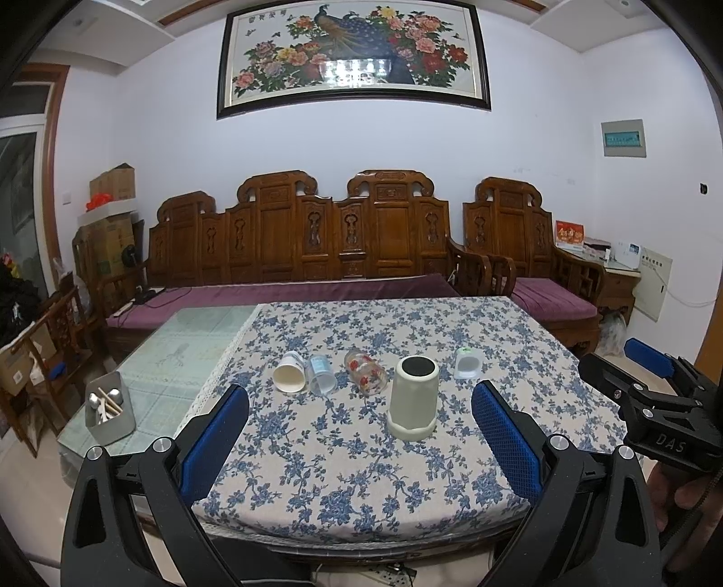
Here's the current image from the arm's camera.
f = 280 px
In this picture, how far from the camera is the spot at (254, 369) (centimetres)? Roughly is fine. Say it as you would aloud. sixty-four centimetres
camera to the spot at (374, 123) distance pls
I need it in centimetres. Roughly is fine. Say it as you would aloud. one hundred forty-four centimetres
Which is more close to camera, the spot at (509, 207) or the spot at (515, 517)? the spot at (515, 517)
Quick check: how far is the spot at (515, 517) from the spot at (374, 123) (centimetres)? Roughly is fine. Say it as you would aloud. one hundred eighty-eight centimetres
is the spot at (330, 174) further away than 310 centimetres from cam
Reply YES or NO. NO
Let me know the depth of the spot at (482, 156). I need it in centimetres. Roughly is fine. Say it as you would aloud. one hundred forty-nine centimetres
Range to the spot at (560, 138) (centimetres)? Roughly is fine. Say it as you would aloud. one hundred thirty-eight centimetres
